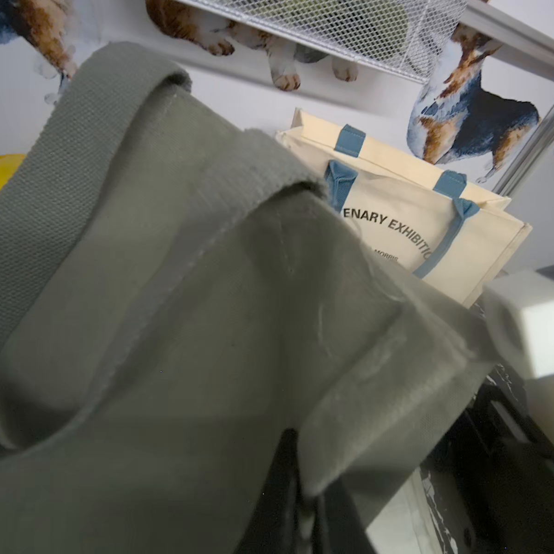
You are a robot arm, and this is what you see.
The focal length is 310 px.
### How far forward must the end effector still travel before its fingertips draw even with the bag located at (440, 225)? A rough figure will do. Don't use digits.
thirty-three centimetres

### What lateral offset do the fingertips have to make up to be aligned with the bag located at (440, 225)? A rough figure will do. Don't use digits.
eighteen centimetres right

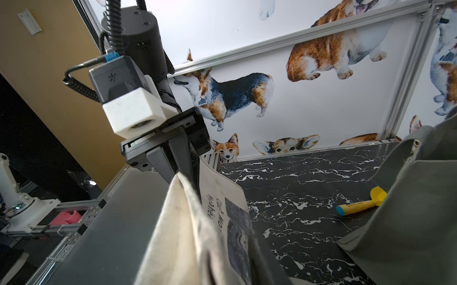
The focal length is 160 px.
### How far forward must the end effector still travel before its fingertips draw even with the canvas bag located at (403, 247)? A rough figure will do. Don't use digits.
twelve centimetres

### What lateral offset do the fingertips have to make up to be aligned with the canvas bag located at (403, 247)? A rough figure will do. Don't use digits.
thirty-two centimetres right

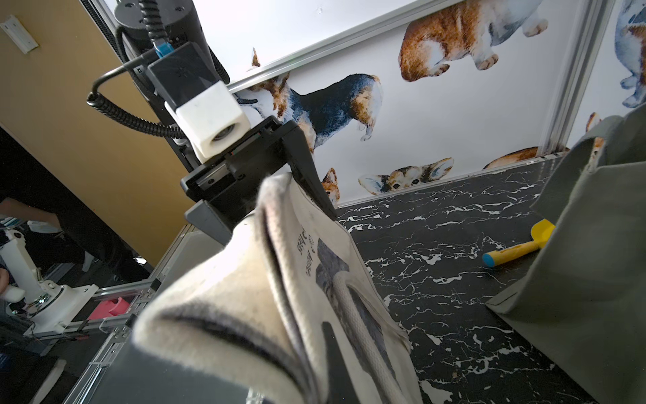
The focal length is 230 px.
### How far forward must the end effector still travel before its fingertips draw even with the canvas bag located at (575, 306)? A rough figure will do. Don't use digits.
fourteen centimetres

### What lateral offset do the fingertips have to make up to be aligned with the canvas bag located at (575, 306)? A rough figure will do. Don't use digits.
thirty-three centimetres right

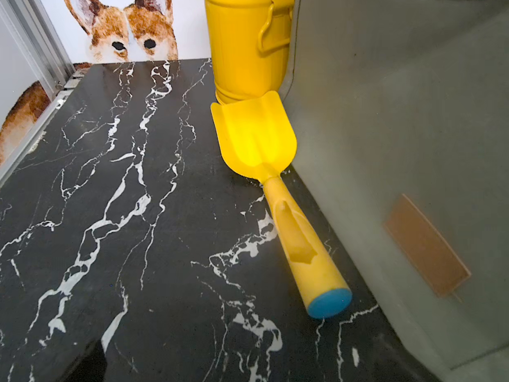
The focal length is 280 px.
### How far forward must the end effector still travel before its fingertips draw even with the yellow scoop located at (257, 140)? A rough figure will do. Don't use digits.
eighteen centimetres

